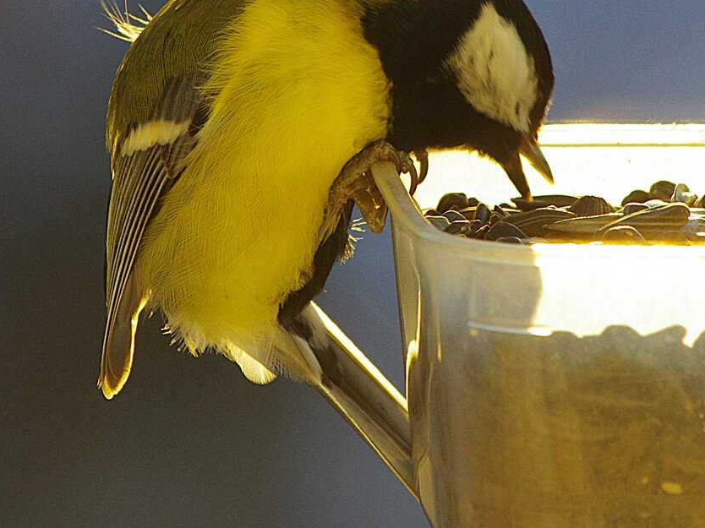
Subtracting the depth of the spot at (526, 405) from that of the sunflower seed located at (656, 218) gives 2.8 cm.
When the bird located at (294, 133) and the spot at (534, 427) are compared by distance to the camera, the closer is the spot at (534, 427).
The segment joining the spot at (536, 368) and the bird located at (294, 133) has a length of 7.3 cm.
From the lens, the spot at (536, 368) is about 17.9 cm away.
